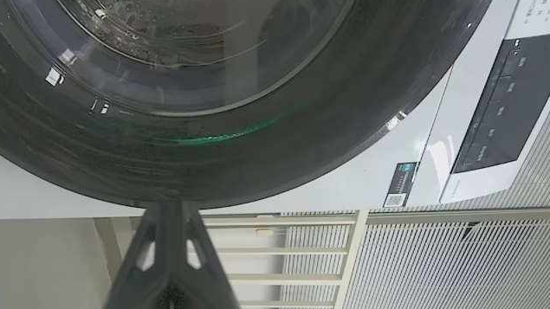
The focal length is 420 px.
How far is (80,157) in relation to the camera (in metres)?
0.400

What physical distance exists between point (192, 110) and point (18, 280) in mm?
842

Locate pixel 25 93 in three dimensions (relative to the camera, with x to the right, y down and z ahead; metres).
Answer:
(-0.241, -0.061, 0.370)

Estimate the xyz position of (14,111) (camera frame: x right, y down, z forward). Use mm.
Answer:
(-249, -44, 363)

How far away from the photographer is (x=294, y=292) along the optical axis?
1.900m

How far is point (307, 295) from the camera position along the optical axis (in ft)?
6.288

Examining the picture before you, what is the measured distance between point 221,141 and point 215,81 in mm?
62

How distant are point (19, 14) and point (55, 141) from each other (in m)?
0.125

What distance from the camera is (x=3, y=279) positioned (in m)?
0.864

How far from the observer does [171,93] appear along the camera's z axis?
17.00 inches

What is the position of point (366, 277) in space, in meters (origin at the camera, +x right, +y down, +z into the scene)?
(0.387, 0.534, 1.930)

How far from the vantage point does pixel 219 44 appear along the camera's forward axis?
419mm

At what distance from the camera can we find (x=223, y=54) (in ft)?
1.392

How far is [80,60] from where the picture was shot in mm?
391

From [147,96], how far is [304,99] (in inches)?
6.24

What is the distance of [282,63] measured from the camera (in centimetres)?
42.6

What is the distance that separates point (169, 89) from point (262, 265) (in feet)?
4.881
